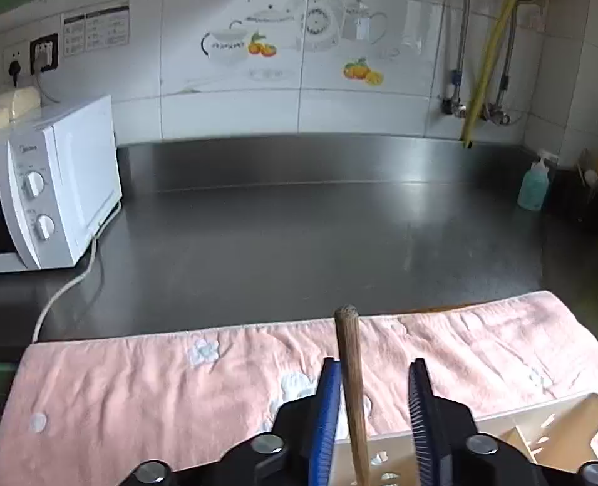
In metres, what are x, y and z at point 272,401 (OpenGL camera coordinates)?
(-0.032, -0.162, -0.376)

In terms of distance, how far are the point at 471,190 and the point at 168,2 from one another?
90.0 centimetres

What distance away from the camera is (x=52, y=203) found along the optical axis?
1.755 feet

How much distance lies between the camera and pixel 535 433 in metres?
0.208

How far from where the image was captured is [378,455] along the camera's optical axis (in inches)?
7.66

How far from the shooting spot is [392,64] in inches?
33.59

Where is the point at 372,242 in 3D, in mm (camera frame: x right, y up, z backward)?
(133, 1, -690)

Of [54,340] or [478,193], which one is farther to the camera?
[478,193]

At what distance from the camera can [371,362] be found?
0.421 metres

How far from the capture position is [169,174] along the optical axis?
0.897 m

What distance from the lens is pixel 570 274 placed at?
604 mm

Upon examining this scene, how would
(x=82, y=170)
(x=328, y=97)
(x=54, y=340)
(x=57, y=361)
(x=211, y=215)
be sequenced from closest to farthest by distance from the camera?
(x=57, y=361) → (x=54, y=340) → (x=82, y=170) → (x=211, y=215) → (x=328, y=97)

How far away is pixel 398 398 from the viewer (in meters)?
0.375

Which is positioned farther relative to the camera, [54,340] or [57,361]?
[54,340]

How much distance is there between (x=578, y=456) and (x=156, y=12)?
101.1 centimetres

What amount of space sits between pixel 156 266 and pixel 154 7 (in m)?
0.581

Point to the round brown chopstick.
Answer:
(354, 388)

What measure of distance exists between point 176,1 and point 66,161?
0.437 m

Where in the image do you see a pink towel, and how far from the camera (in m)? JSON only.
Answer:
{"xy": [152, 401], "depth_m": 0.369}
